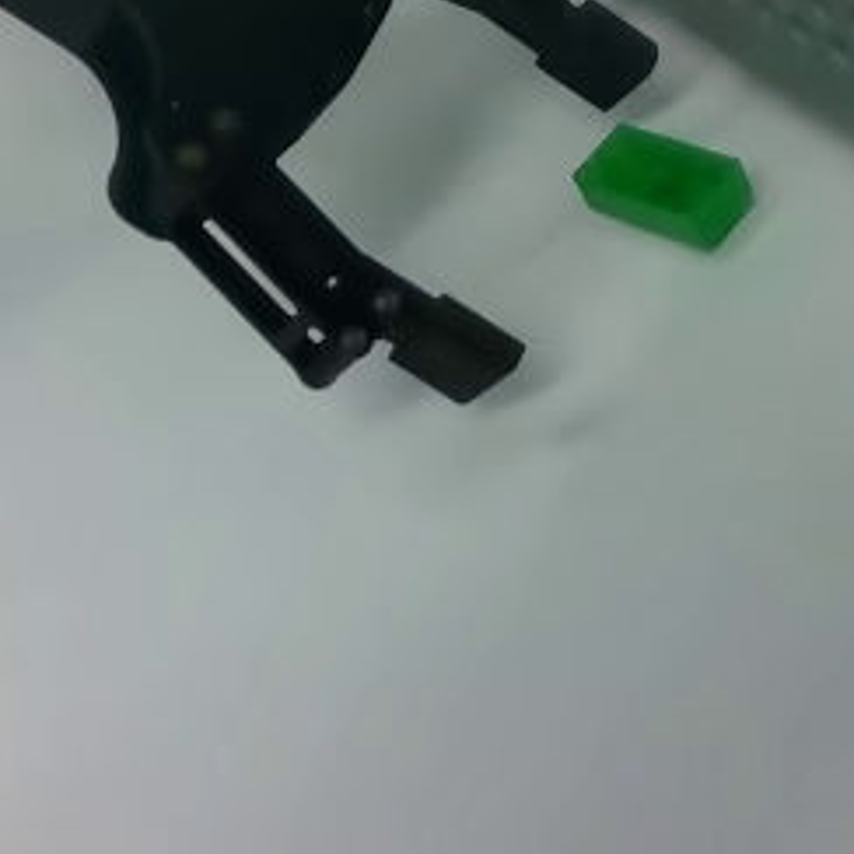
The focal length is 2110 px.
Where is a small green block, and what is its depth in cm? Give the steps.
Position in the image: (645, 180)
Endpoints: (651, 228), (682, 142)
Span in pixels = √((682 - 651)² + (228 - 142)²) = 91 px
Real span ≈ 1.8 cm
Depth = focal length · real span / span in pixels = 2110 · 1.8 / 91 = 41.7 cm
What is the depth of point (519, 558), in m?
0.358
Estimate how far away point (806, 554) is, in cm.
33.2
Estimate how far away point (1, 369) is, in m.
0.459
